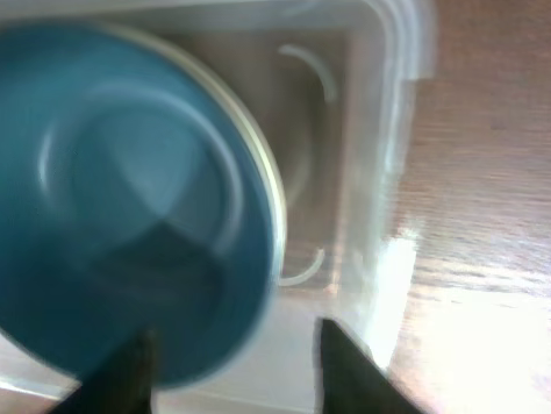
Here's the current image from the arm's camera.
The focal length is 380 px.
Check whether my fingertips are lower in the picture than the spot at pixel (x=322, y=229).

yes

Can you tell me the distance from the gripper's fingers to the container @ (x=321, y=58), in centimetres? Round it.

16 centimetres

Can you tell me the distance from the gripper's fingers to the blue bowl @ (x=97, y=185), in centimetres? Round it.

16 centimetres

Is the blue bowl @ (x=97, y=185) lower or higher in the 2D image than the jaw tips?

higher

